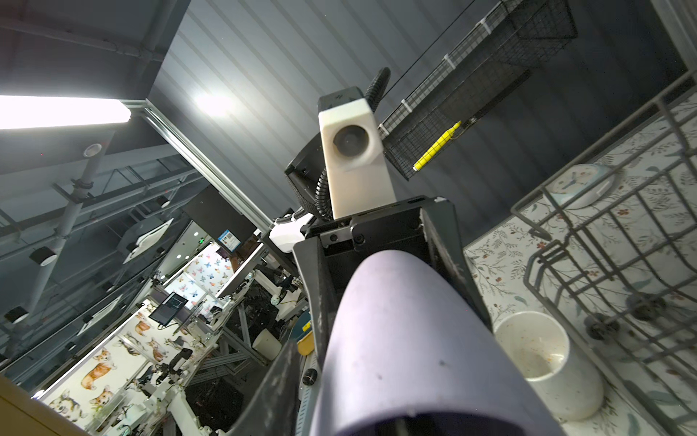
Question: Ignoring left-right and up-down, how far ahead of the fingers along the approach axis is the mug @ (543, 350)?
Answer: roughly 6.7 in

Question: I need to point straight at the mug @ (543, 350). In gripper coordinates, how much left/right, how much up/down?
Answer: right: 12.1 in, then down: 9.5 in

